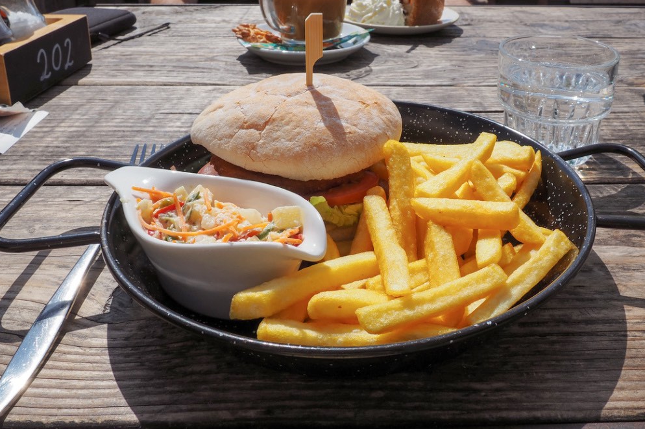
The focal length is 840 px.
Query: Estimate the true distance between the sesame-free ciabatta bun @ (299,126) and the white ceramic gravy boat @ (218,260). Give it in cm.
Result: ~11.6cm.
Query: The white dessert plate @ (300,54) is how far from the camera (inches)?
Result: ~31.4in.
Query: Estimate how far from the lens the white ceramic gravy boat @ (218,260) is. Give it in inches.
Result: ~16.6in.
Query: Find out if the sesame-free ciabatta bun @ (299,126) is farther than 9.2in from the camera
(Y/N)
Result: Y.
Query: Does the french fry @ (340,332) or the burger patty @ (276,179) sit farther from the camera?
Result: The burger patty.
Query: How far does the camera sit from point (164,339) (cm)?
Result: ~42.7cm.
